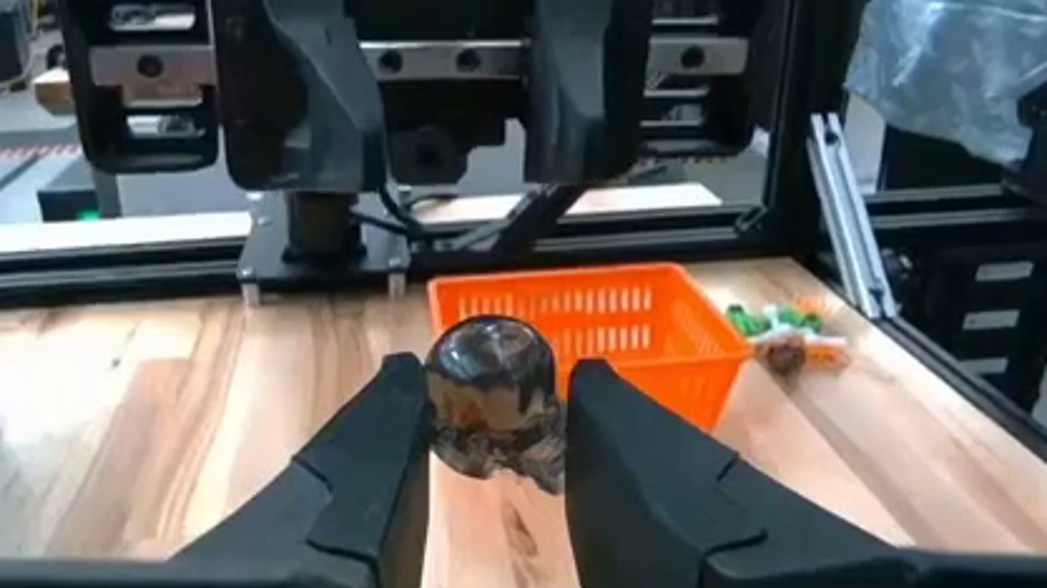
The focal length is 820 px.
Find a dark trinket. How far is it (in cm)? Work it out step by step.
Pixel: (490, 400)
Opposite edges: (489, 314), (500, 470)
Span in pixels = sqrt((500 - 489)^2 + (470 - 314)^2) = 156 px
Real span: about 1.9 cm
Depth = focal length * real span / span in pixels = 820 * 1.9 / 156 = 10.0 cm
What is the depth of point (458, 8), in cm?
21.1
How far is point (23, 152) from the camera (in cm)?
401.1
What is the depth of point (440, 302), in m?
0.482
